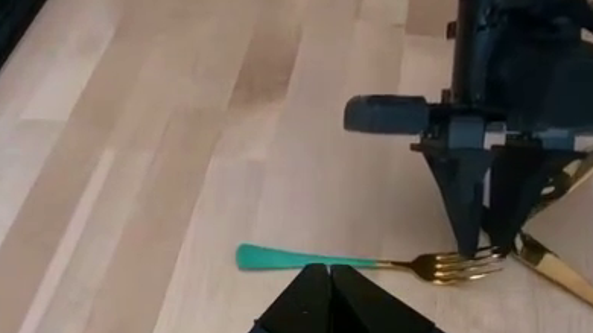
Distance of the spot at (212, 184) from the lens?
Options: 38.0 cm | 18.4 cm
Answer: 38.0 cm
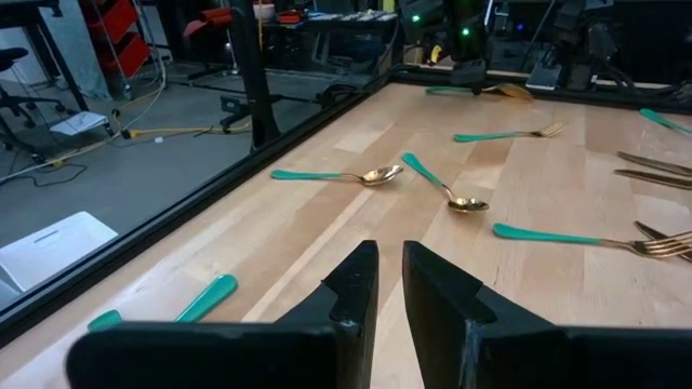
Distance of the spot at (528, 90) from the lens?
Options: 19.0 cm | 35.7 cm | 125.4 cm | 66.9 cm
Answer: 66.9 cm
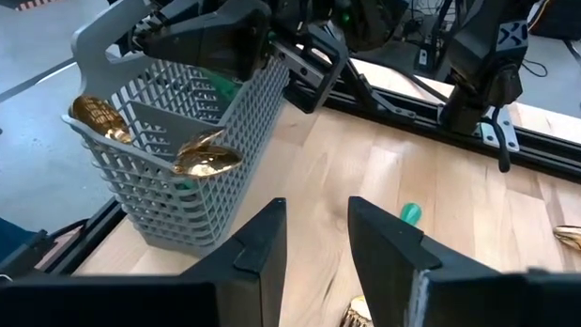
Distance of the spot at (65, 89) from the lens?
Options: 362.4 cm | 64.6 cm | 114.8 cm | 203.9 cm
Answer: 203.9 cm
